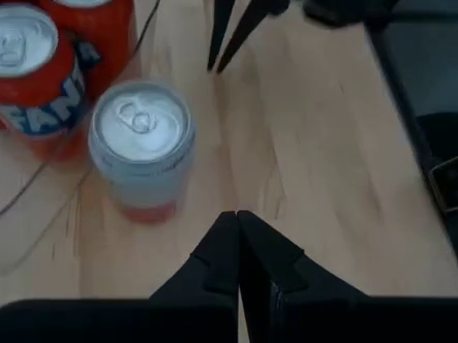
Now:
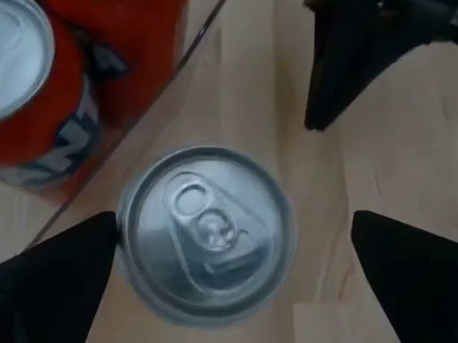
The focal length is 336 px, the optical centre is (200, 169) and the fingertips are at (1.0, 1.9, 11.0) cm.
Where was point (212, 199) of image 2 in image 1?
[140, 109]
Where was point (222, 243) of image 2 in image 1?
[147, 127]
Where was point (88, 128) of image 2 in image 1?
[79, 92]
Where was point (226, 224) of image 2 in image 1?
[149, 119]
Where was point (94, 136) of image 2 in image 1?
[83, 101]
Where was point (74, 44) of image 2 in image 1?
[68, 40]
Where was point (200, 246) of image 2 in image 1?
[135, 129]
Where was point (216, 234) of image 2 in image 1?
[144, 123]
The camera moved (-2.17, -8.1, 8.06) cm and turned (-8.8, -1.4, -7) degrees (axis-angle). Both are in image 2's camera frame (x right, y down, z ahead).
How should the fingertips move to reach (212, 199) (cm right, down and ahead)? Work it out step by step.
In image 1: (140, 109)
Lens distortion: small
Without the rotation = (140, 109) rotated by (8.8, 1.4, 7) degrees = (157, 48)
Disparity in y = 48 − 199 = -151 px
Pixels from centre = 48 − 169 = -121 px
Depth = (focal length × move down − pixels from centre × move ahead) ÷ disparity = (336 × (-8.1) − (-121) × 8.06) ÷ (-151) = (-2721.6 − (-975.26)) ÷ (-151) = -1746.34 ÷ (-151) = 11.6 cm
Right of the camera = (x − centre x) × depth ÷ focal length = (212 − 200) × 11.6 ÷ 336 = 0.4 cm
Down from the camera = (y − centre y) × depth ÷ focal length = (199 − 169) × 11.6 ÷ 336 = 1.0 cm
Offset = (right, down, depth) − fingertips = (0.4, 1.0, 11.6) − (1.0, 1.9, 11.0) = (-0.6, -0.9, 0.6) cm
Between the fingers? maybe
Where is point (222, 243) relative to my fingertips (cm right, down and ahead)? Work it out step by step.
In image 1: (147, 127)
Lens distortion: small
Without the rotation = (147, 127) rotated by (8.8, 1.4, 7) degrees = (163, 68)
Disparity in y = 68 − 243 = -175 px
Pixels from centre = 68 − 169 = -101 px
Depth = (focal length × move down − pixels from centre × move ahead) ÷ disparity = (336 × (-8.1) − (-101) × 8.06) ÷ (-175) = (-2721.6 − (-814.06)) ÷ (-175) = -1907.54 ÷ (-175) = 10.9 cm
Right of the camera = (x − centre x) × depth ÷ focal length = (222 − 200) × 10.9 ÷ 336 = 0.7 cm
Down from the camera = (y − centre y) × depth ÷ focal length = (243 − 169) × 10.9 ÷ 336 = 2.4 cm
Offset = (right, down, depth) − fingertips = (0.7, 2.4, 10.9) − (1.0, 1.9, 11.0) = (-0.3, 0.5, -0.1) cm
Between the fingers? yes
